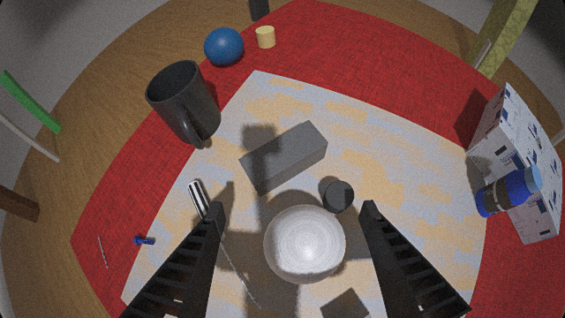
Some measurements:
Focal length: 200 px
Which one is less deep in the scene, the cylinder @ column 338, row 197 or the ball @ column 304, row 244?
ball
In terms of distance from the camera, does the mug @ column 188, row 99 exceed the spot at column 321, row 20?
No
Say whether the bolt @ column 140, row 241 is located less than 8 centimeters from the camera that shot this.
No
What depth would a depth sensor at the camera report for the screwdriver @ column 202, row 209 (cm)? Digits only.
19
I'd like the distance from the camera to the block @ column 284, row 157. Give it in cm. Digits only.
18
From the ball @ column 304, row 244, how far is the cylinder @ column 338, row 197 (cm)? Digits only.
7
Compute the depth of the spot at column 332, row 85 in camera coordinates. Give it in cm. Digits only.
27
What's the depth of the bottle @ column 498, row 191 in this frame (cm)? Digits only.
14
